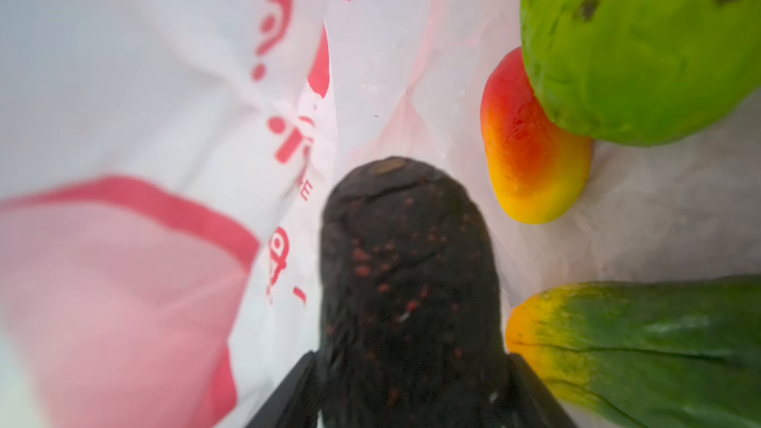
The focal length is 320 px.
Q: Turn the image a quarter turn anticlockwise: which of the red-yellow mango or the green round fruit @ x=666, y=17 is then nearer the left-hand edge?
[a] the green round fruit
[b] the red-yellow mango
A: [a]
Q: Suppose the right side of the image were blacked out. Would the red-yellow mango be hidden?
[a] yes
[b] no
A: [a]
Q: In standard image coordinates, where y grows downward, which of the green round fruit @ x=666, y=17 or the red-yellow mango has the larger y value?
[a] the green round fruit
[b] the red-yellow mango
A: [b]
Q: Would shifting the gripper slightly rightward, as seen by the camera, bring it nearer to the green round fruit @ x=666, y=17?
[a] no
[b] yes
A: [b]
Q: Suppose the red-yellow mango were placed in the green round fruit @ x=666, y=17's spot. Would it appear larger in the camera image than it does now?
[a] no
[b] yes
A: [b]
Q: Measuring x from the photo's centre, increasing to the left, is the green round fruit @ x=666, y=17's horizontal error negative or positive?
[a] positive
[b] negative
A: [b]
